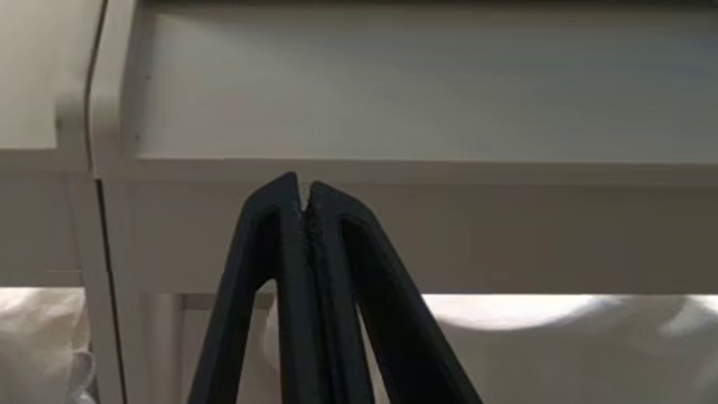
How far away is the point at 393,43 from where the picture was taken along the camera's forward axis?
0.521 meters

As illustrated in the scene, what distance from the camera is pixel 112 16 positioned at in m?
0.469

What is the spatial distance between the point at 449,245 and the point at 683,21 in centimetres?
20.7

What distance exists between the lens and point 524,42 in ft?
1.750

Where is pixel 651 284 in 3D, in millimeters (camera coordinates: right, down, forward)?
(156, 46, 523)

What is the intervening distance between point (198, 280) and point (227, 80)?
0.357ft

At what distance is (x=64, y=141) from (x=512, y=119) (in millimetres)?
223

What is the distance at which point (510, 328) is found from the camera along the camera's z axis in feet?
2.369

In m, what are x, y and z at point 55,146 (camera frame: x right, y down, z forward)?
(-0.144, -0.026, 0.418)

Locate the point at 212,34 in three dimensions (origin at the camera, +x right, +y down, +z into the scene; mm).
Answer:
(-84, -94, 512)

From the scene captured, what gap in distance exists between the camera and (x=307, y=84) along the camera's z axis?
483 mm

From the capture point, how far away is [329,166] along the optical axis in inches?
17.35

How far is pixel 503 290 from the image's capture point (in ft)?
1.675

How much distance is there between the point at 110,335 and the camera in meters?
0.523

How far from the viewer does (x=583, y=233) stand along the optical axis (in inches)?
19.25

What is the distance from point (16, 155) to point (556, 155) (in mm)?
260
